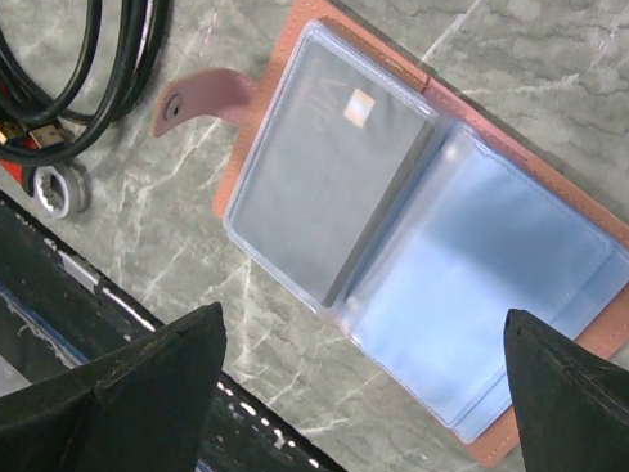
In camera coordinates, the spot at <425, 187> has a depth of 186 mm.
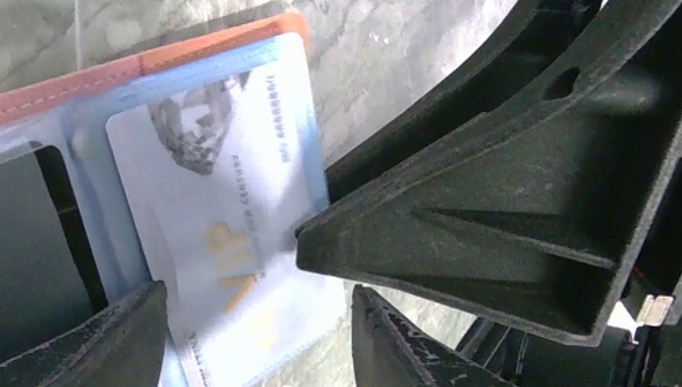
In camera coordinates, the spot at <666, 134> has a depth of 132 mm.
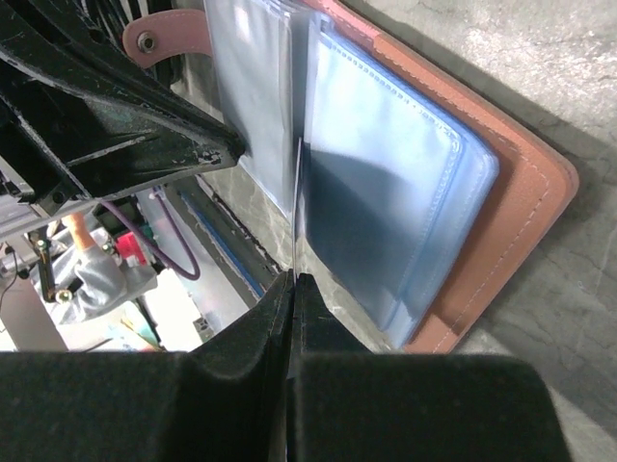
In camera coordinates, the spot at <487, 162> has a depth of 83 mm.
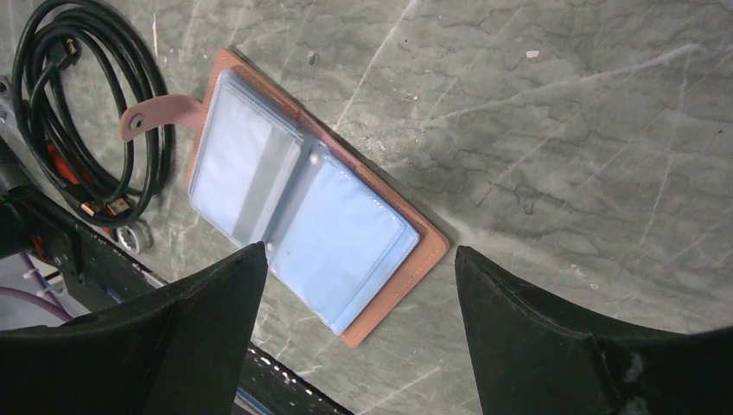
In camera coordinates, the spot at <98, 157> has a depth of 311 mm.
